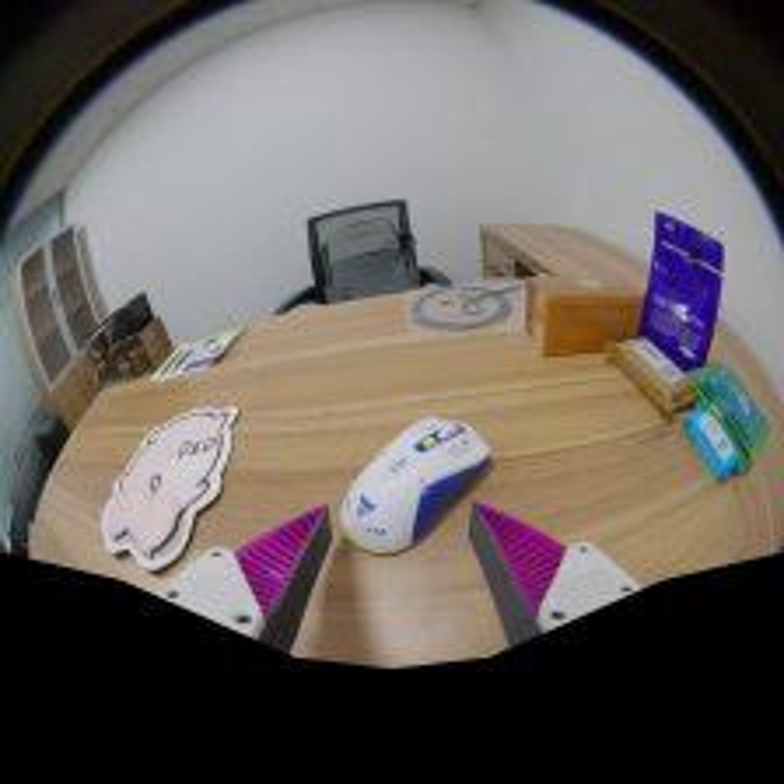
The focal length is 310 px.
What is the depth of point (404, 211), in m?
1.163
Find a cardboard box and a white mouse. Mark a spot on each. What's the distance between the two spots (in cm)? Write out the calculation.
Cardboard box: at (565, 316), depth ~ 32.0 cm
White mouse: at (411, 481), depth ~ 20.1 cm
Gap across the image ~ 24.7 cm
Depth gap = 32.0 - 20.1 = 11.9 cm
Total distance = sqrt(gap across the image**2 + depth gap**2) = sqrt(24.7**2 + 11.9**2) = 27.4 cm
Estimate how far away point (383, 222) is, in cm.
111.9
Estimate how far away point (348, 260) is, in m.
1.126
